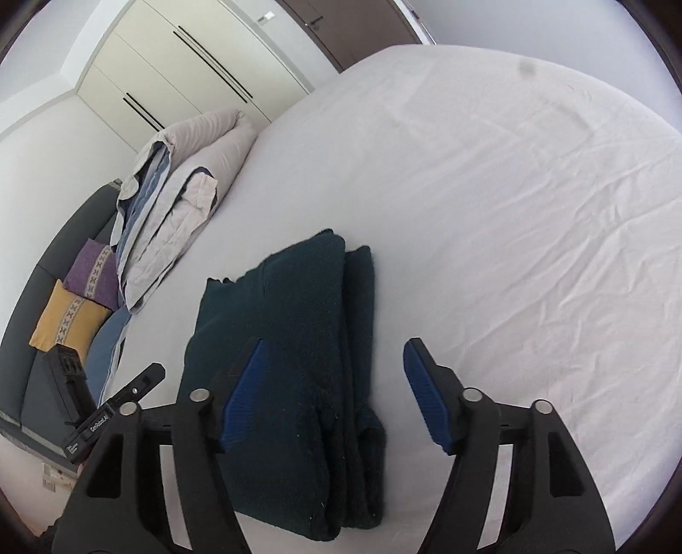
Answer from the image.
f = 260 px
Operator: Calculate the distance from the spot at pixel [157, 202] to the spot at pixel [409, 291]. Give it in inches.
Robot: 34.3 inches or so.
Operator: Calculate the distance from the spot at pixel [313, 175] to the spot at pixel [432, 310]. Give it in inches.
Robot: 13.5 inches or so.
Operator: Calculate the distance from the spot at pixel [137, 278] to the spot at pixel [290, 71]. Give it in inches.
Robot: 78.4 inches or so.
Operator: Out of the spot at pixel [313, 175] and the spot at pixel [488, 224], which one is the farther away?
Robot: I think the spot at pixel [313, 175].
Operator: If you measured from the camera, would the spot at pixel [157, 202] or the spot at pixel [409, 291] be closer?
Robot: The spot at pixel [409, 291] is nearer.
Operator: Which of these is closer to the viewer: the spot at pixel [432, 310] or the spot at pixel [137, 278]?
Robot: Should be the spot at pixel [432, 310].
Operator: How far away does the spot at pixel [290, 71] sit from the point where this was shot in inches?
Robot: Roughly 68.1 inches from the viewpoint.
